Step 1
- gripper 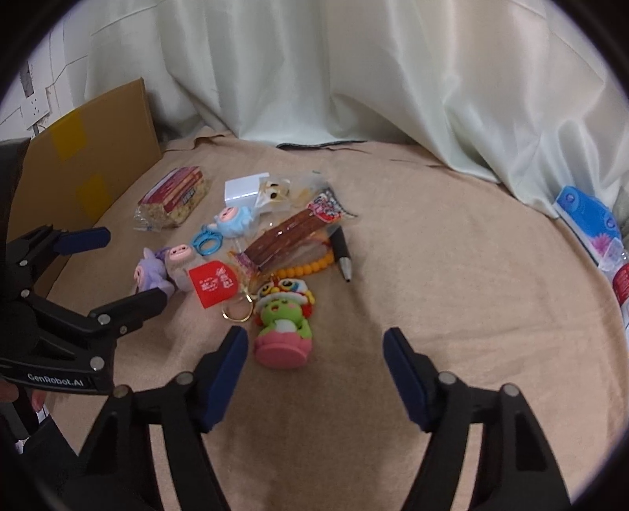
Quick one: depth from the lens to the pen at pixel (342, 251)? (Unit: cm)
The camera is separated from the pen at pixel (342, 251) by 15.9 cm.
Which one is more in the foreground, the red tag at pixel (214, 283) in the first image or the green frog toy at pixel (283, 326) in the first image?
In the comparison between the red tag at pixel (214, 283) in the first image and the green frog toy at pixel (283, 326) in the first image, the closer to the camera is the green frog toy.
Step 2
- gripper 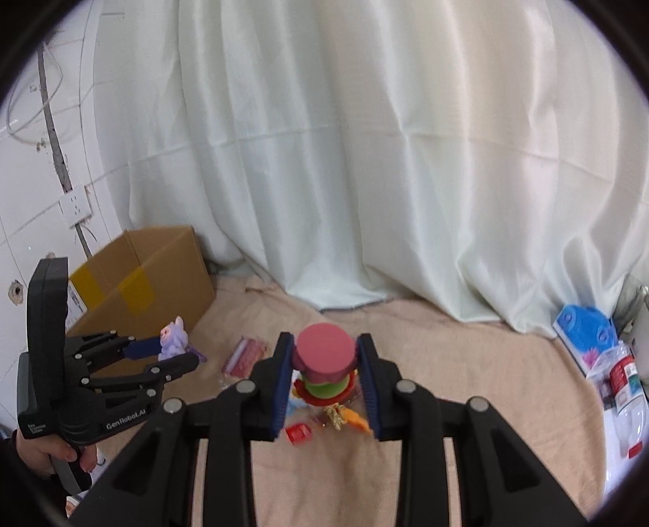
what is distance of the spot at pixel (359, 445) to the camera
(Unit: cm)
The depth of the spot at pixel (359, 445) is 23.4 cm.
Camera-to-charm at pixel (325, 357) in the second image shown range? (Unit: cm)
The distance between the camera and the charm at pixel (325, 357) in the second image shown comes out to 10.5 cm.
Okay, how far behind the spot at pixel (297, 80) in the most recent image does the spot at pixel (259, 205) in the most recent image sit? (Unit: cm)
How much farther the spot at pixel (259, 205) in the most recent image is than the spot at pixel (297, 80) in the most recent image from the camera: 11.7 cm.
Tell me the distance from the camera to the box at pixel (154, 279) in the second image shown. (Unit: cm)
The box at pixel (154, 279) in the second image shown is at a depth of 31.5 cm.
